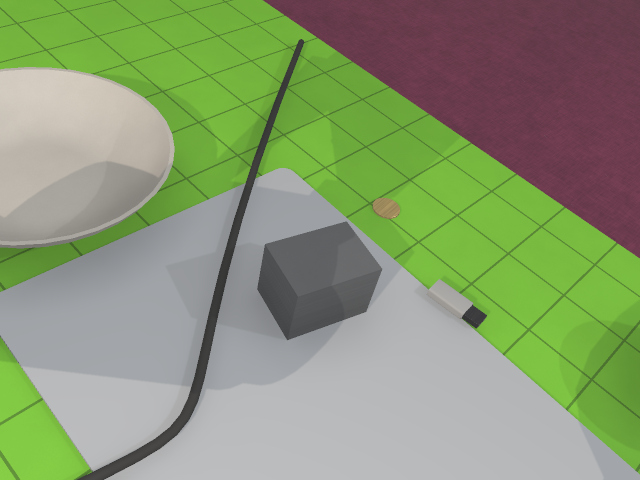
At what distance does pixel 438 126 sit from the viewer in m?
0.596

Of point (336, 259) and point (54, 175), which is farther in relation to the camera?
point (54, 175)

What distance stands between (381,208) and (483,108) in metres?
1.437

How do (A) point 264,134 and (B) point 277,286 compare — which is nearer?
(B) point 277,286

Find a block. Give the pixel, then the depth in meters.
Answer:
[317, 279], 0.381 meters

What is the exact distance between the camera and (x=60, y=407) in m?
0.346

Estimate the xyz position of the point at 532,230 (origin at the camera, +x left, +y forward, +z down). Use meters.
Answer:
(-0.169, 0.518, -0.008)

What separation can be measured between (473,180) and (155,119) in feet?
0.864

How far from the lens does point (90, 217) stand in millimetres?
438

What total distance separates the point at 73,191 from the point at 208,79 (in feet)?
0.603

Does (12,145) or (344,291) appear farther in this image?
(12,145)

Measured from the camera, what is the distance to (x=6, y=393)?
1.143ft

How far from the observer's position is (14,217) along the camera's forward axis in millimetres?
427

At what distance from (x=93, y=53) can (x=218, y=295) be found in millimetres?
296

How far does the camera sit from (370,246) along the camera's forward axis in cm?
47.0

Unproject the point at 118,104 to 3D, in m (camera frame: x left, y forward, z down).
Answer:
(0.152, 0.492, -0.102)

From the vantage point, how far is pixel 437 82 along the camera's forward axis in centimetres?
188.5

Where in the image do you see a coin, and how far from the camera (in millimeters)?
(386, 208), 502 millimeters

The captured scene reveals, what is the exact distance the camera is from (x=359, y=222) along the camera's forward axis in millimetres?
489
